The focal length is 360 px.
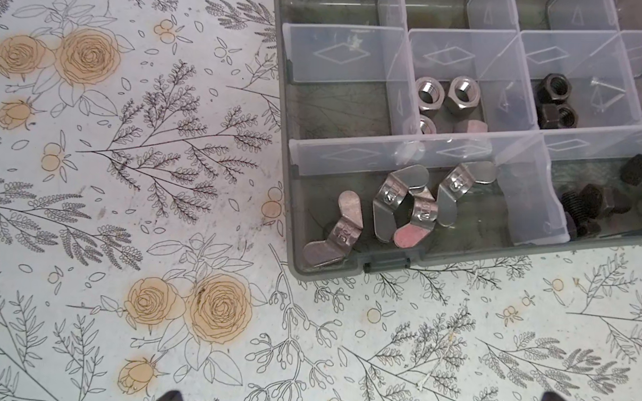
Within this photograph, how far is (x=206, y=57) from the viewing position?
26.4 centimetres

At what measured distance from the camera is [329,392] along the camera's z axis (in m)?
0.217

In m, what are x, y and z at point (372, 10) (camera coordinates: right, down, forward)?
(0.040, -0.134, 0.269)

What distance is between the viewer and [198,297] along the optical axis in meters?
0.229

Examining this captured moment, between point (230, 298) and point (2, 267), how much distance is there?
0.130 meters

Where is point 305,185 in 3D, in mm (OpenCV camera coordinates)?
(-9, -9, 240)

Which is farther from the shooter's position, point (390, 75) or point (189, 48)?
point (189, 48)

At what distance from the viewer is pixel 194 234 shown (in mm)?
238

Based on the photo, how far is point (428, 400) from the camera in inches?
8.49

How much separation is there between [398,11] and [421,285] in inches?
6.41

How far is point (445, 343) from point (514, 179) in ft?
0.360

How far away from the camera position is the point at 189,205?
241 millimetres

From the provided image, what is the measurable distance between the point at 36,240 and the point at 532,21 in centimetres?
37.9

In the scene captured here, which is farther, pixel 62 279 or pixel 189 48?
pixel 189 48

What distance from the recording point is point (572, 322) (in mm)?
225

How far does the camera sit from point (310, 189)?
0.784 ft

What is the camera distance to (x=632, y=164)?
23.7 centimetres

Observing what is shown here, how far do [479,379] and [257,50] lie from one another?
259 mm

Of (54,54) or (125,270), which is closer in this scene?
(125,270)

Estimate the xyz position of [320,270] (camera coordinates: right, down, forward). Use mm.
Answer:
(1, 34, 188)

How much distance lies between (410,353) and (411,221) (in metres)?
0.079
